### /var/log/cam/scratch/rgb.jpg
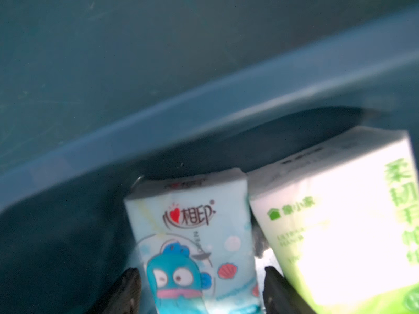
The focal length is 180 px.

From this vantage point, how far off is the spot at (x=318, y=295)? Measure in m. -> about 0.073 meters
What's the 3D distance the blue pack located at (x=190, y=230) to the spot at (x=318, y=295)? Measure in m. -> about 0.060 meters
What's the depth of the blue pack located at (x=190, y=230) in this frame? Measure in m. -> about 0.082 meters
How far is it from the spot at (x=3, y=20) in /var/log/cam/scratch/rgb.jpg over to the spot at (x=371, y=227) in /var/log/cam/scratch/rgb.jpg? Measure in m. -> about 0.191 meters
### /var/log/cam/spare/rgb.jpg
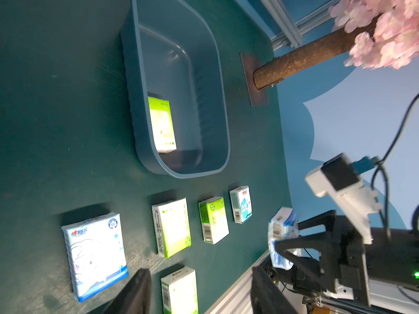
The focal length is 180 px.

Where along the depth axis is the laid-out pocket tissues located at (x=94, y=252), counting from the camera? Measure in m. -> about 0.174 meters
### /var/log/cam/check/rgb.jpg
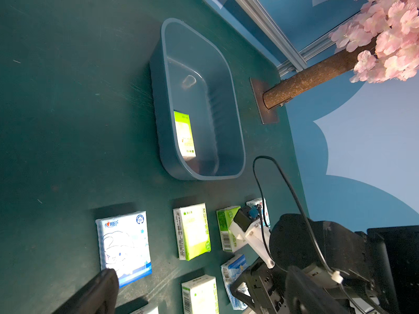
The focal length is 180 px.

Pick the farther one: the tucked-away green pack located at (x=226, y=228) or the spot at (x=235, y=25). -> the spot at (x=235, y=25)
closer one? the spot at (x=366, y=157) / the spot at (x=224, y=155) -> the spot at (x=224, y=155)
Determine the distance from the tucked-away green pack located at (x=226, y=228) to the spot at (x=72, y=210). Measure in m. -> about 0.238 meters
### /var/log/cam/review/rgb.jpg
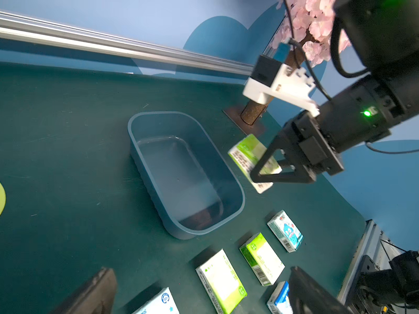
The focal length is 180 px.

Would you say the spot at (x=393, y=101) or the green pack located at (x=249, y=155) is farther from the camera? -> the green pack located at (x=249, y=155)
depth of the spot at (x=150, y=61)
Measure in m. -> about 0.504 meters
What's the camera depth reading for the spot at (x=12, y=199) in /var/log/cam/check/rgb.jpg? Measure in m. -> about 0.153 meters
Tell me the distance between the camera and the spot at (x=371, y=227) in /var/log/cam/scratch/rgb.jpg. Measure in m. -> about 0.069 meters
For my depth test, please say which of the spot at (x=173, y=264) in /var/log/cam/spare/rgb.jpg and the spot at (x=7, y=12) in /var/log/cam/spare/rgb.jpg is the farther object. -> the spot at (x=173, y=264) in /var/log/cam/spare/rgb.jpg
